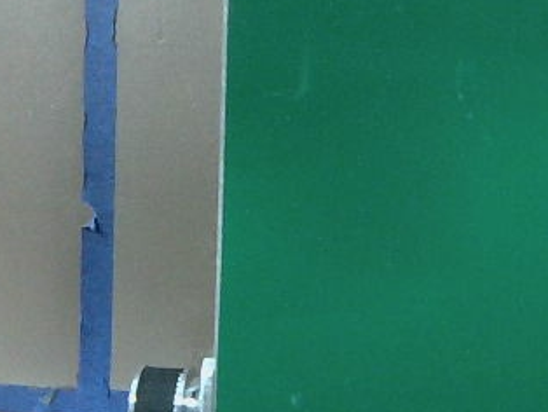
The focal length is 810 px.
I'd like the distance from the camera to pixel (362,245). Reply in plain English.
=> Looks like 17.9 centimeters.
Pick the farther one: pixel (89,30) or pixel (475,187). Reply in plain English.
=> Pixel (89,30) is further.
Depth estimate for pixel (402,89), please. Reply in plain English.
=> 17.4 centimeters or so.
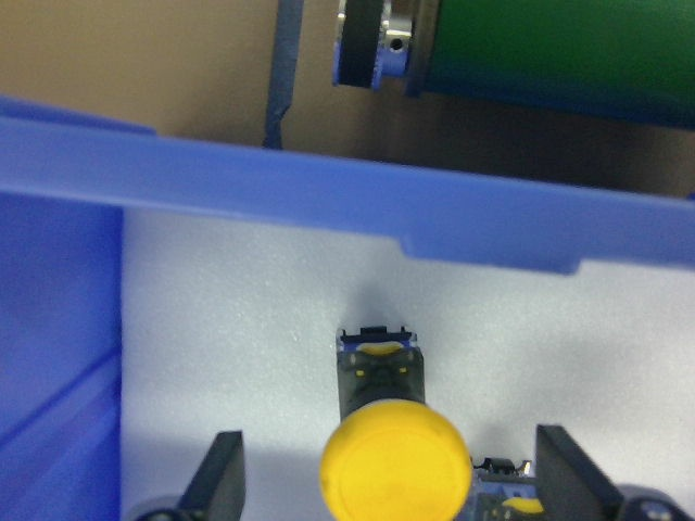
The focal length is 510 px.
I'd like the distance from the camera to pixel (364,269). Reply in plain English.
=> Looks like 19.9 centimeters.
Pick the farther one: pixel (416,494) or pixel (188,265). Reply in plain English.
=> Pixel (188,265) is further.
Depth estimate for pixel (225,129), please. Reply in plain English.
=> 21.3 centimeters or so.
